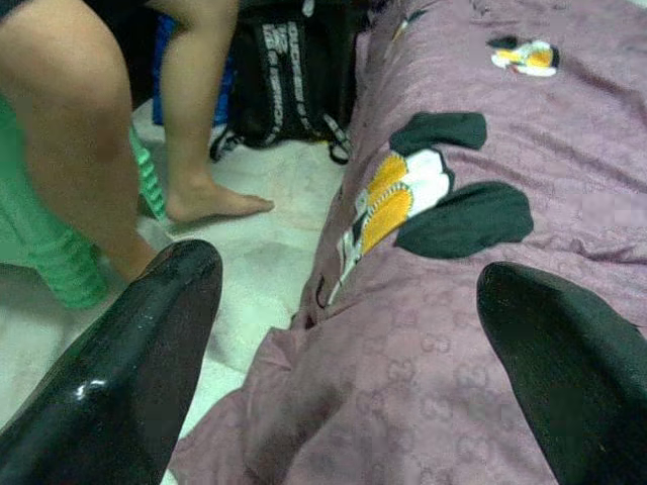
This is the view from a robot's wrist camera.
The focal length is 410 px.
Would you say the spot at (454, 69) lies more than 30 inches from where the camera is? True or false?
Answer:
false
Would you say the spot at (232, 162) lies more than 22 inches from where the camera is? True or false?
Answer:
true
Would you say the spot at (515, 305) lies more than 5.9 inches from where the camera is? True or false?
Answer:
false
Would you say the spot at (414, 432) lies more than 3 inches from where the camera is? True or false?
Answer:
true
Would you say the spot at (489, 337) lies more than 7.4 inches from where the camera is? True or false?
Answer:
false
